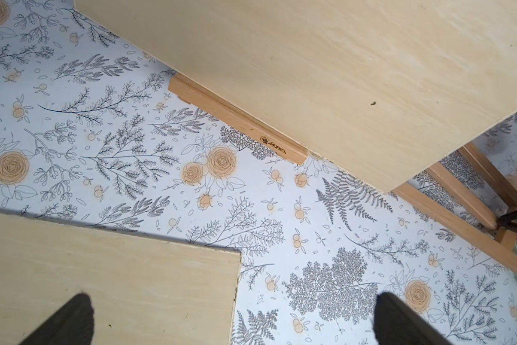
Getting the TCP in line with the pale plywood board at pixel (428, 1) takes 152 millimeters right and 77 millimeters up.
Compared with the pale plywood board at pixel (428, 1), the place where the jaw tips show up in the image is lower.
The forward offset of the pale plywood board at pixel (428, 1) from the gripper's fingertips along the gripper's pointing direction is 182 millimeters.
